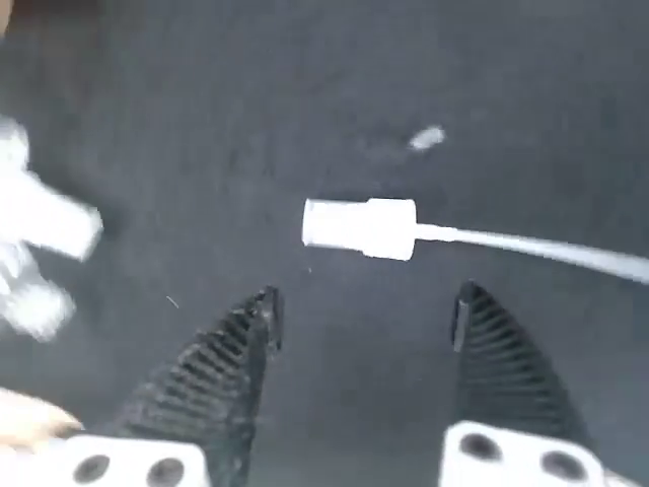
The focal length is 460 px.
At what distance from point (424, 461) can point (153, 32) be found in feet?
0.750

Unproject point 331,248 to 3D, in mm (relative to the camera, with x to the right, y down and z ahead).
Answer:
(5, 4, 189)

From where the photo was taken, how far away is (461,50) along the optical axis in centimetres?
15.8

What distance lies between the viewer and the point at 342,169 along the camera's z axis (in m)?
0.175

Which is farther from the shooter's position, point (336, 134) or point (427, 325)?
point (427, 325)

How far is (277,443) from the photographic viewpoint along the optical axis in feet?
0.768

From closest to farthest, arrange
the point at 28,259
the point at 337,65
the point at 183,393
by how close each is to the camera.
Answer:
the point at 183,393 < the point at 337,65 < the point at 28,259

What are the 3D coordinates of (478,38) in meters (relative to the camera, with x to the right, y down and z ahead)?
(0.054, -0.068, 0.157)

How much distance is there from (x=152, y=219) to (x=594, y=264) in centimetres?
18.2

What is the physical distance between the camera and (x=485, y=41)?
0.157 metres

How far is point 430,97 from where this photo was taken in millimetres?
164

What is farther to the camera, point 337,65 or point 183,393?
point 337,65

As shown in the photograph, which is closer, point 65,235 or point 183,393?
point 183,393

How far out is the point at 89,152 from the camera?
172 millimetres

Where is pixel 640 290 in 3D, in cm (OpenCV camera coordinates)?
(13.8, 2.2, 19.7)

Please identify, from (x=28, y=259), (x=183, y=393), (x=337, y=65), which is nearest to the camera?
(x=183, y=393)

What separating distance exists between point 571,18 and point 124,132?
0.161m

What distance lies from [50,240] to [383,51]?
5.84 inches

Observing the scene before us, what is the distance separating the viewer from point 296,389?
8.64 inches

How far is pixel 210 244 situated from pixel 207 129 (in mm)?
47

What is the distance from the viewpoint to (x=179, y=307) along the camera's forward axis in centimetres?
20.0

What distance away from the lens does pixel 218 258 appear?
0.191 meters

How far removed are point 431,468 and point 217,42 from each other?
0.223m
